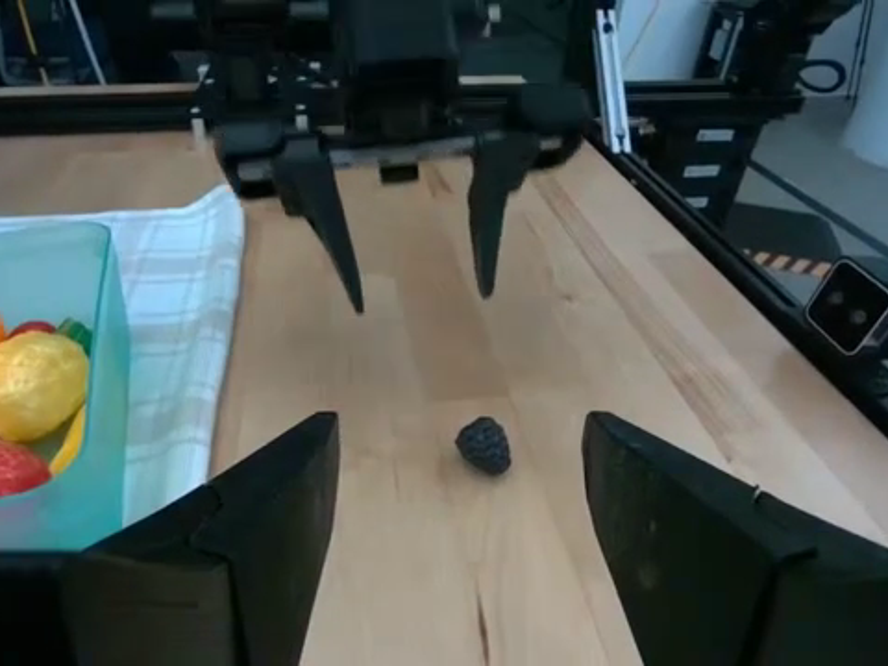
In this image, the dark berry at (483, 444) sits on the gripper's right.
To aim directly at the dark berry at (483, 444), the end effector must shift, in its own camera frame, down.
Counting only the direction the gripper points, the dark berry at (483, 444) is ahead of the jaw tips by 14.9 cm.
The lateral move that lines the hand up with the lemon at (23, 380) is 18.2 cm to the left.
